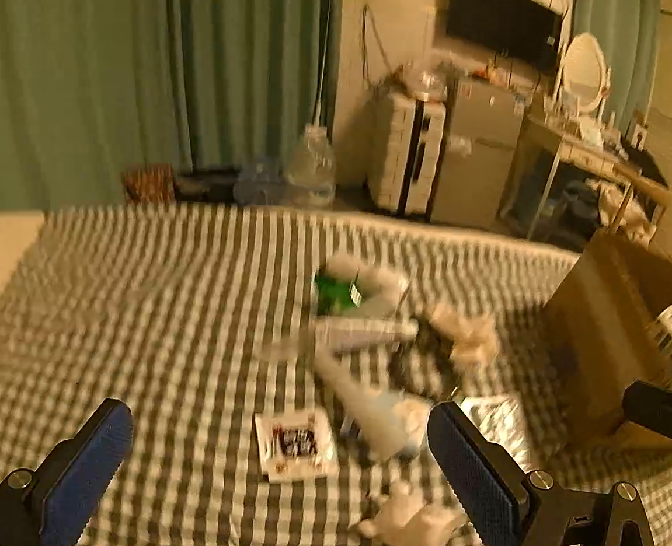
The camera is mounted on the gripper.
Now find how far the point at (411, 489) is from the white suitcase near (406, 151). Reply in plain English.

~61.8 inches

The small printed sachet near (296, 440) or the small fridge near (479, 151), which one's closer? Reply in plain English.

Looks like the small printed sachet.

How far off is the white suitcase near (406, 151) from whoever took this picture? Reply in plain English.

I'd estimate 63.5 inches.

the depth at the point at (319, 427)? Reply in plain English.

The point at (319, 427) sits about 11.6 inches away.

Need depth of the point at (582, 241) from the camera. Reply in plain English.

Somewhere near 63.4 inches.

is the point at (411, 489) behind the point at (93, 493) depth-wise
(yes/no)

Yes

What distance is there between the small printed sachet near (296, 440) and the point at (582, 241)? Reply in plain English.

I get 76.5 inches.

